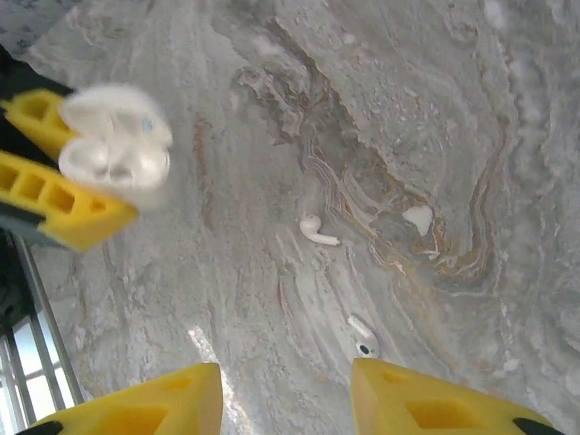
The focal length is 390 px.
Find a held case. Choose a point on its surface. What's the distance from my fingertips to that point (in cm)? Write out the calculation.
Where the fingertips would meet: at (286, 379), depth ≈ 9.3 cm
Held case: at (116, 145), depth ≈ 16.3 cm
Ahead = object depth - fingertip depth = 16.3 - 9.3 = 7.0 cm
Right of the fingertips ≈ -7.0 cm
Down from the fingertips ≈ -7.1 cm
Straight-line distance = √(ahead² + right² + down²) = √(7.0² + (-7.0)² + (-7.1)²) = 12.2 cm
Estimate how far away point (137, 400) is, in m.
0.072
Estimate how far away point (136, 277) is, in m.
0.335
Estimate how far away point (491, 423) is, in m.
0.062
